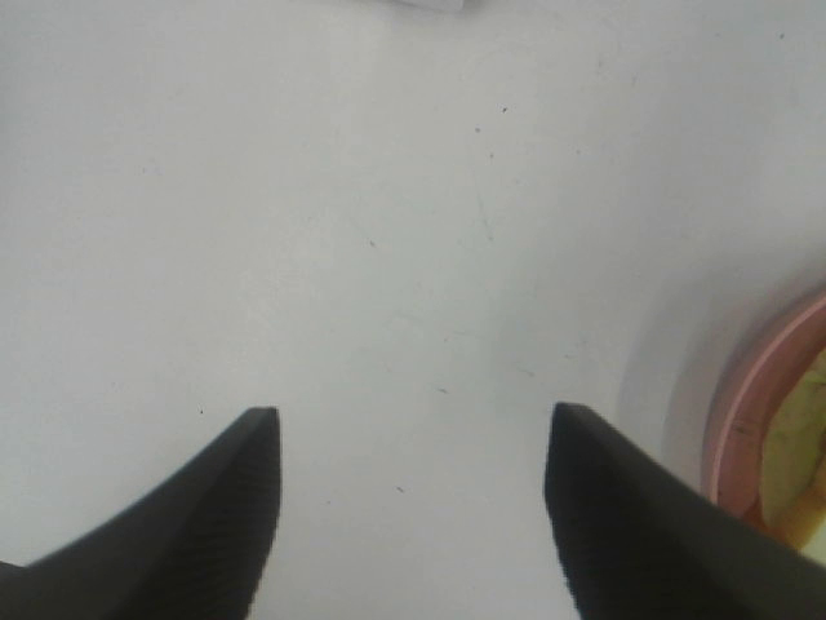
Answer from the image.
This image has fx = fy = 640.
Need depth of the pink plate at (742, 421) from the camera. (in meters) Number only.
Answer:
0.316
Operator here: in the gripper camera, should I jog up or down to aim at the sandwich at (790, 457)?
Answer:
down
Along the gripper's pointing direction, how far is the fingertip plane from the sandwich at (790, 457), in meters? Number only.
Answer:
0.146
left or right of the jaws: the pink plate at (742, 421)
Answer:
right
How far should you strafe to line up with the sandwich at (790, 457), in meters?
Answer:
right by 0.176
